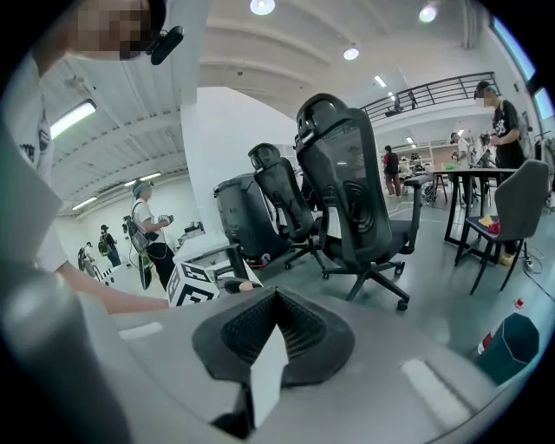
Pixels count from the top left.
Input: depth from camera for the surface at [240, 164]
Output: approximately 2.34 m
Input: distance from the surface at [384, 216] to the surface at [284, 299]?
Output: approximately 0.57 m
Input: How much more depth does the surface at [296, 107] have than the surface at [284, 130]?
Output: approximately 1.92 m
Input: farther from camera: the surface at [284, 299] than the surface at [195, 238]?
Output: no
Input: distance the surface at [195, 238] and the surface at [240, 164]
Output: approximately 1.63 m
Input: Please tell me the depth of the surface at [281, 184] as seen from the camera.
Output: approximately 0.96 m
